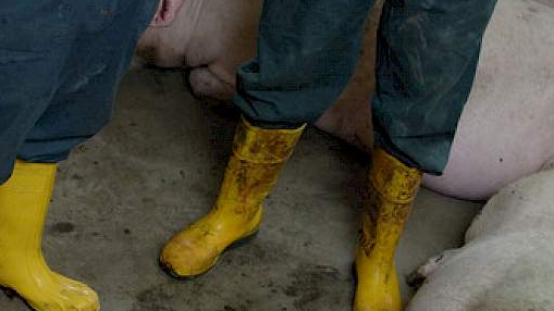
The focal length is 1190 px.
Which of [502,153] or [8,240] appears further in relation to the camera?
[502,153]

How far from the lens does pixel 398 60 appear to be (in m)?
2.86

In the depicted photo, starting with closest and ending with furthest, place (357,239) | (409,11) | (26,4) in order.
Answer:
(26,4) → (409,11) → (357,239)

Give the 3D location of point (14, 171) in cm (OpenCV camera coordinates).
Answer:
(-58, 4, 267)

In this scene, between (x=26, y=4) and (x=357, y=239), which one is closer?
(x=26, y=4)

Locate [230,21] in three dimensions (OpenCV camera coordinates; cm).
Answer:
(-16, -45, 399)

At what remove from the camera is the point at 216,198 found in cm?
353

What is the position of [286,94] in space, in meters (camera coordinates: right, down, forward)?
(0.02, -0.16, 3.00)

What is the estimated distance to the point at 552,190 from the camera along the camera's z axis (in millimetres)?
3237

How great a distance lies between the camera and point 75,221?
332 centimetres

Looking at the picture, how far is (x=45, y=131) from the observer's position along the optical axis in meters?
2.58

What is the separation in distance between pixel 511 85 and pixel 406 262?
675 millimetres

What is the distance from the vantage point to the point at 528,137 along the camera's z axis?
370 centimetres

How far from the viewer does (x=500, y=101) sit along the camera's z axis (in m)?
3.72

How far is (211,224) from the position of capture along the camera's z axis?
3.24 meters

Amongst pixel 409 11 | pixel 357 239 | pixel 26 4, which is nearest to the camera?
pixel 26 4

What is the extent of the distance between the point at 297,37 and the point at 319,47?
0.06 m

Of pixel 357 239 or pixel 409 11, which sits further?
pixel 357 239

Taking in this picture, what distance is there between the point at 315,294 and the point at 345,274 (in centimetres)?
14

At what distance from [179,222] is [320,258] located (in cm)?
42

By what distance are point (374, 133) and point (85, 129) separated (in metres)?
0.83

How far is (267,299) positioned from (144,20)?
107cm

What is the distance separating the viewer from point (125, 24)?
93.6 inches
